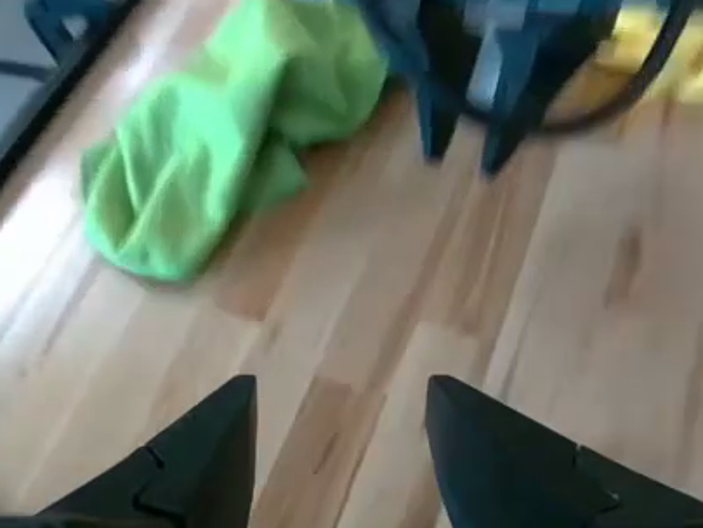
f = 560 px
- forward reach from fingertips to the lime towel at x=273, y=92: 287 millimeters
- wrist image vertical delta from the gripper's centerline to the lime towel at x=273, y=92: up: 61 millimeters
- side shift to align with the lime towel at x=273, y=92: left: 28 millimeters
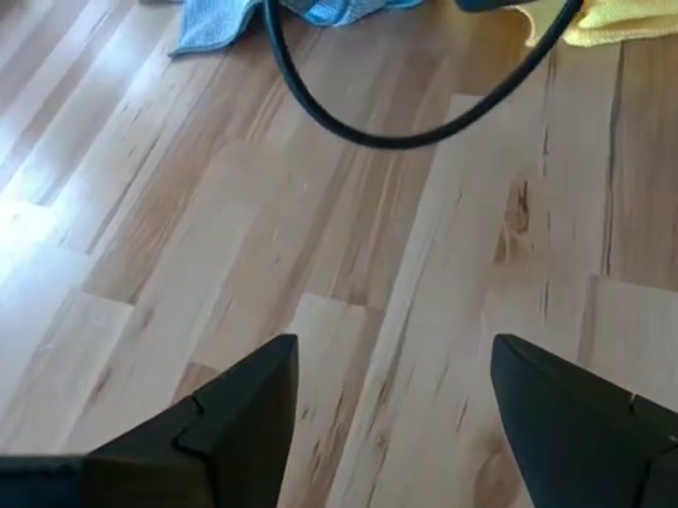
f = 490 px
- forward reach from fingertips to the yellow towel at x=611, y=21: 213 millimeters
- wrist image vertical delta from the gripper's centerline to the yellow towel: up: 97 millimeters
- side shift to align with the yellow towel: right: 134 millimeters
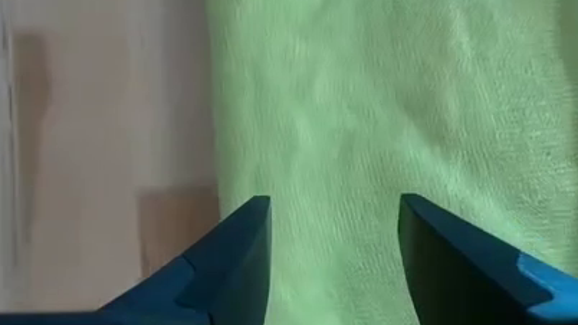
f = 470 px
- forward reach from fingertips to the lime towel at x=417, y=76: 70 millimeters
- wrist image vertical delta from the gripper's centerline to the lime towel: up: 16 millimeters
- side shift to align with the lime towel: right: 34 millimeters
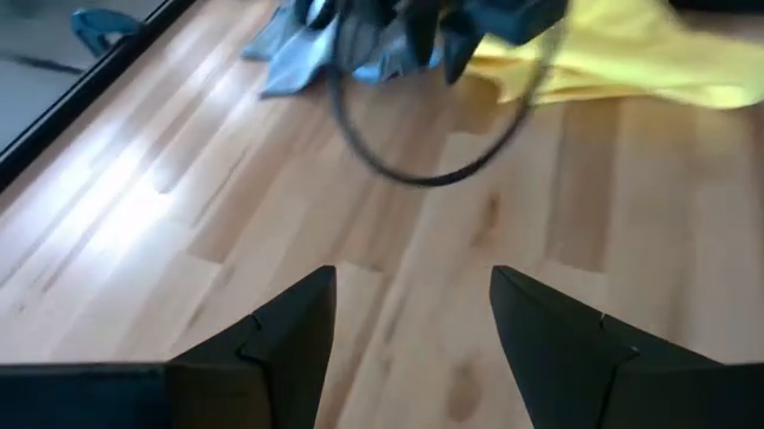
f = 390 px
- forward reach from fingertips to the yellow towel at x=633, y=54: 235 millimeters
- wrist image vertical delta from the gripper's centerline to the yellow towel: up: 74 millimeters
- side shift to align with the yellow towel: right: 187 millimeters
